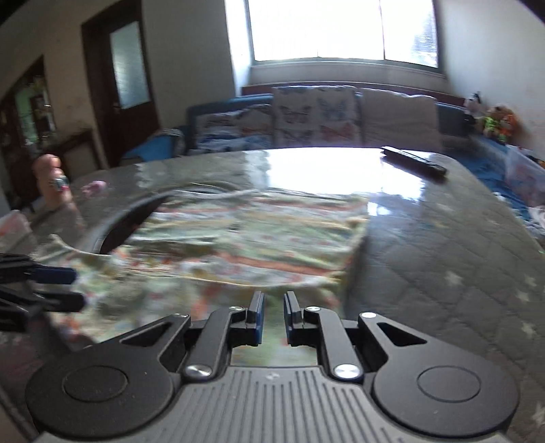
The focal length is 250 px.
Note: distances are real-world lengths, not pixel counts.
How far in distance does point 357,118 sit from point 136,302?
1.771 metres

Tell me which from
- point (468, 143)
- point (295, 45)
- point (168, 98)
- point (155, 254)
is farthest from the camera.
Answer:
point (295, 45)

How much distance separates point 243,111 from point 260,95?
0.222 meters

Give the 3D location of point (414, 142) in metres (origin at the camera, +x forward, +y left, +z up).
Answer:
(1.476, -0.989, 0.657)

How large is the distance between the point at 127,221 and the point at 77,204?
277 millimetres

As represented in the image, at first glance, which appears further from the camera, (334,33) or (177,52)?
(334,33)

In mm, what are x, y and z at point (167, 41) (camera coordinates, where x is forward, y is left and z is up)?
(1555, 906, 1679)

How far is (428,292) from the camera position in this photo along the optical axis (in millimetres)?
212

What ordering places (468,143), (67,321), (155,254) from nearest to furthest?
(67,321) → (155,254) → (468,143)

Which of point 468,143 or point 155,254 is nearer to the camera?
point 155,254

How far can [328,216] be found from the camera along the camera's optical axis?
1.084 feet

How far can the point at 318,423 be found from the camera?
0.116 feet

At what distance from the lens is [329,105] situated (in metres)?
1.548

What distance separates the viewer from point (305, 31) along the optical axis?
6.438ft

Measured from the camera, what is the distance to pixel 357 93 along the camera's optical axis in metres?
1.534

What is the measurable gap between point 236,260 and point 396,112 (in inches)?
68.57

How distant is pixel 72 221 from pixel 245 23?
102.18 inches

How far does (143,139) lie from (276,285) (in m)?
2.606

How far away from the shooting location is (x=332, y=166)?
488 mm

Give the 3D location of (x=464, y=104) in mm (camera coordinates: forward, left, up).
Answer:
(1443, -1603, 1107)

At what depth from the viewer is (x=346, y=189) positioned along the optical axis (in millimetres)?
402

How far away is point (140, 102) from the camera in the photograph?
2.174 metres
